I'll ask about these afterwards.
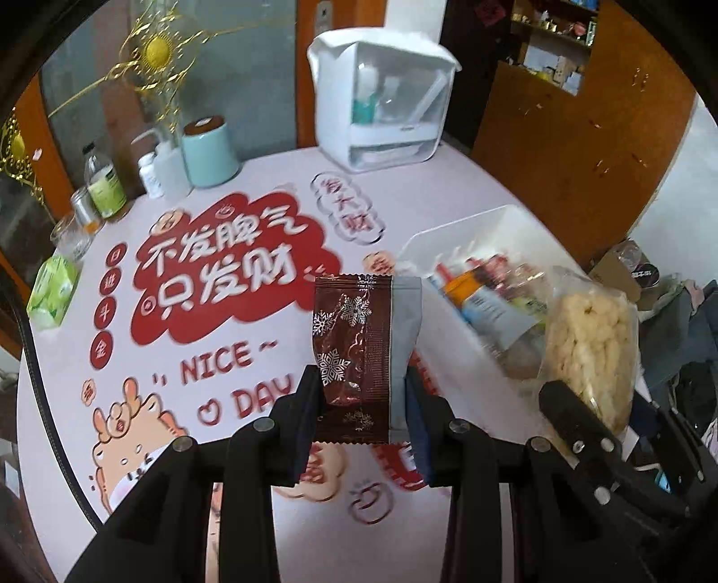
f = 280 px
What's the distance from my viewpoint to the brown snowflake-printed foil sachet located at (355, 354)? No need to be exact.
Depth: 4 in.

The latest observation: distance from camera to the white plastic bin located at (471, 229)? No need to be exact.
Close to 14 in.

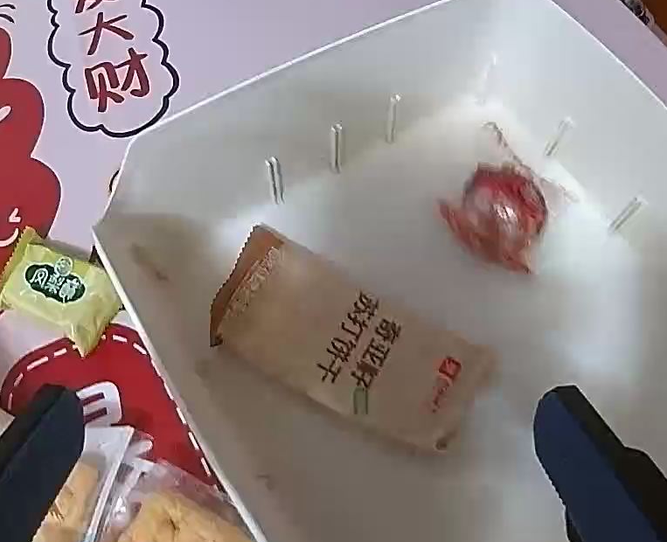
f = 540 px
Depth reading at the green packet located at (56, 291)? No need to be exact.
Estimated at 9 in.

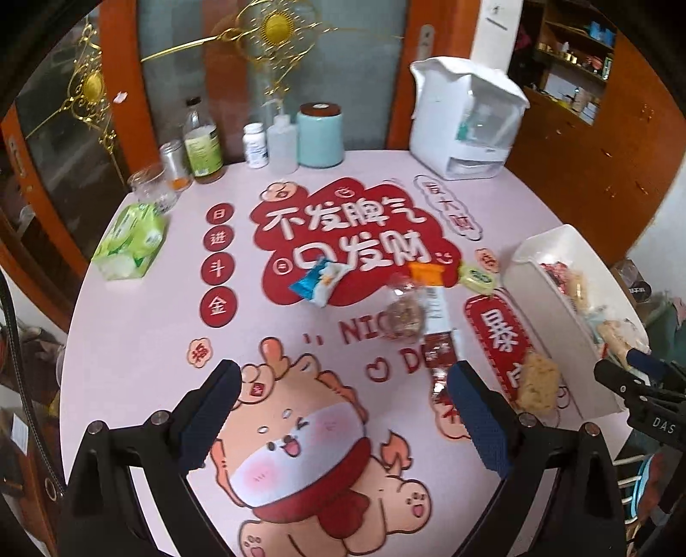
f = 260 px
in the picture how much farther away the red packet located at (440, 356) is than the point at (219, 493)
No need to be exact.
4 in farther.

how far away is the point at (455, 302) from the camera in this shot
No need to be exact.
Its depth is about 14 in.

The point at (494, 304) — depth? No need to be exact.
14 in or so.

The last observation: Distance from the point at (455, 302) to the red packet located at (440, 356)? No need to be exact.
4 in or so.

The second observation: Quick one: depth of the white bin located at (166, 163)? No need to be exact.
8 in from the camera.

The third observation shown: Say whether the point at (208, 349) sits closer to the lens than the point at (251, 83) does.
yes

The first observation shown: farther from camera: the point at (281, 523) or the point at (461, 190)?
That's the point at (461, 190).

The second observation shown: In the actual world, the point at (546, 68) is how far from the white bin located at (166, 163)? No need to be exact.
Roughly 8 in.

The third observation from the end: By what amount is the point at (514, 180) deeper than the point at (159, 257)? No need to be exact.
About 49 in.

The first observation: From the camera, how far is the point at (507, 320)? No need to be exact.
It's about 10 in away.

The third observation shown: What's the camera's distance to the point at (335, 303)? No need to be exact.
13 in from the camera.

